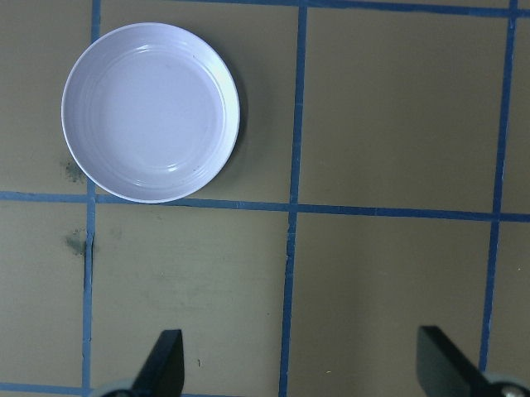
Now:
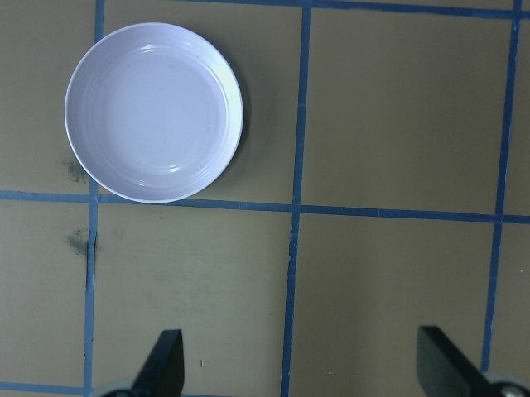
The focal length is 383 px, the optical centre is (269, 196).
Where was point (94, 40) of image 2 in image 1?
[91, 41]
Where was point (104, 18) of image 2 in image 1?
[101, 19]
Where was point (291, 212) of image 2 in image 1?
[288, 212]
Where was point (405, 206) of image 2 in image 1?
[402, 205]
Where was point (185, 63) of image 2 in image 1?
[181, 63]
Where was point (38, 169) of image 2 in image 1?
[35, 169]
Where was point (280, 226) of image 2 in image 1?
[277, 225]
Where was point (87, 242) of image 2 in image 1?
[85, 243]
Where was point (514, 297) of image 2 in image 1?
[512, 295]
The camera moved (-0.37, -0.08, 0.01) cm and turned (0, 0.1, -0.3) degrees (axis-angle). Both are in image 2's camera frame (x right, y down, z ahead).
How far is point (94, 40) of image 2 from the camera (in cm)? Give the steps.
Match in image 1: (91, 41)
Lens distortion: small
Corrected for the turn = (91, 41) rotated by (0, -0.1, 0.3) degrees = (91, 40)
Parallax in x = 91 - 94 = -3 px, too small to triangulate
Depth by eye ≈ 44.6 cm
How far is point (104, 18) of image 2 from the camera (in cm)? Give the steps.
Match in image 1: (101, 19)
Lens distortion: small
Corrected for the turn = (101, 19) rotated by (0, -0.1, 0.3) degrees = (101, 18)
Parallax in x = 101 - 104 = -3 px, too small to triangulate
Depth by eye ≈ 44.5 cm
